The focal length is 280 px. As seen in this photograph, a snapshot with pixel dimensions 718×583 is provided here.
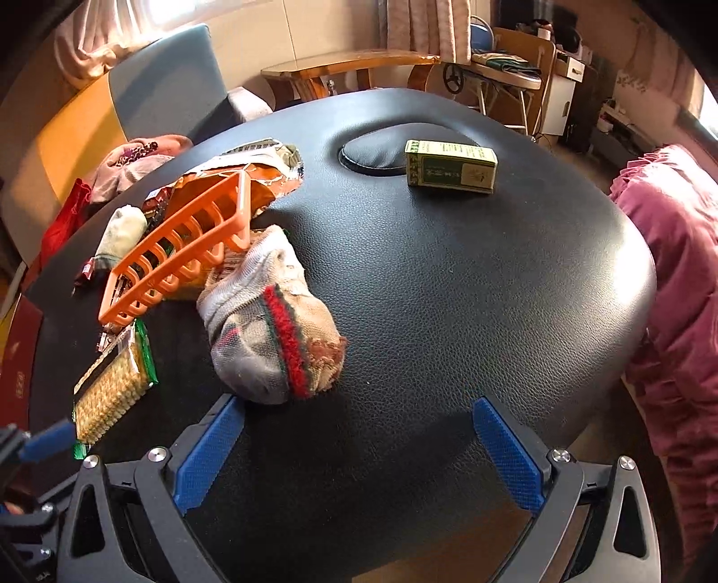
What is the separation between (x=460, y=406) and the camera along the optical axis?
11.8 cm

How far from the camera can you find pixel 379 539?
90 millimetres

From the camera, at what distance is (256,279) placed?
0.363 feet

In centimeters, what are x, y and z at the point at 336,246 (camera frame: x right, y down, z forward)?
(-1.4, -4.5, 17.7)

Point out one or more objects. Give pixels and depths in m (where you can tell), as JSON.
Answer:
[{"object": "green box", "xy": [450, 165], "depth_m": 0.180}, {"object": "striped sock", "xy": [269, 327], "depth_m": 0.096}, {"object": "orange snack bag", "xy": [256, 176]}, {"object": "pink bedspread", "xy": [673, 278]}]

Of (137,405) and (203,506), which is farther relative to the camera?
(137,405)

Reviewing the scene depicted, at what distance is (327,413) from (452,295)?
0.092 metres

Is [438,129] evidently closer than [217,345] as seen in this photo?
No

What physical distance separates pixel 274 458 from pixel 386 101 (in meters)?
0.473

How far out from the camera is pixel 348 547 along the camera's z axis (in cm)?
8.9

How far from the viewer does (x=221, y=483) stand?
0.107m

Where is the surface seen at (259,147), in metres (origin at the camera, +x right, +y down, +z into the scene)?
(-0.073, -0.125, 0.169)

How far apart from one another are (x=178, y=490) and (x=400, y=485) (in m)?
0.089

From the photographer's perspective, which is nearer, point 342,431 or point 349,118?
point 342,431

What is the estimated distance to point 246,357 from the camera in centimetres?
9.4

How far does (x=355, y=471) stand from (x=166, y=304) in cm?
17.0

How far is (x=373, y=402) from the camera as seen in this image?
124 millimetres

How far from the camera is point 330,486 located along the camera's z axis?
0.345 ft
